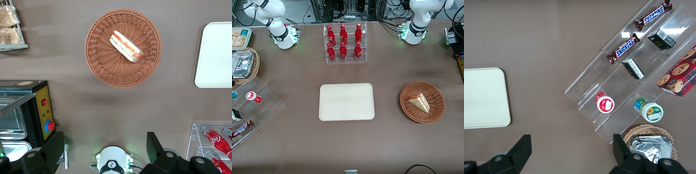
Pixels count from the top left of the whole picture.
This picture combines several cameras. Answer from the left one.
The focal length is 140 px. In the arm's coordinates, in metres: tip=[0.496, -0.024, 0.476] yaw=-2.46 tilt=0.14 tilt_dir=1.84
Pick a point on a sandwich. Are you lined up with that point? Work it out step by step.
Sandwich: at (125, 45)
Spot straight below the gripper: (119, 70)
Error right in the picture ≈ 0.026 m
Error up in the picture ≈ 0.101 m
Picture right, in the arm's axes = (cos(yaw), sin(yaw)) = (cos(-2.46), sin(-2.46)) = (-0.777, -0.630)
Picture up, in the arm's axes = (-sin(yaw), cos(yaw)) = (0.630, -0.777)
Move = error right × picture right + error up × picture up = 0.026 × (-0.777, -0.630) + 0.101 × (0.630, -0.777) = (0.043, -0.095) m
Goal = tip + move = (0.496, -0.024) + (0.043, -0.095) = (0.539, -0.119) m
Distance to move = √(0.043² + (-0.095)²) = 0.104 m
Lined up (within 0.02 m)? 0.104 ≥ 0.02, so no
